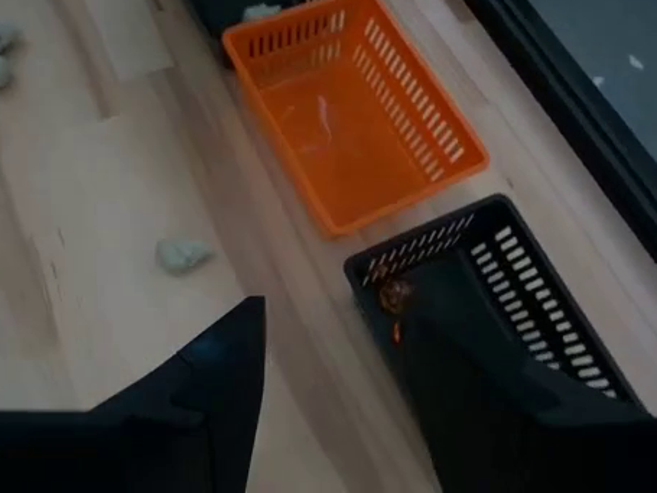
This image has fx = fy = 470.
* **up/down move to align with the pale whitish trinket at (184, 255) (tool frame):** Down by 57 mm.
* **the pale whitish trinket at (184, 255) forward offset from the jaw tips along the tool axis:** 172 mm.
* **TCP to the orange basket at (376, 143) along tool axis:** 249 mm.
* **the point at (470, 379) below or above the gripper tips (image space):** Below.
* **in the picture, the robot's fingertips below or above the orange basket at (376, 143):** Below.
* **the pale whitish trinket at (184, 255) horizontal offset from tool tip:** Left by 73 mm.
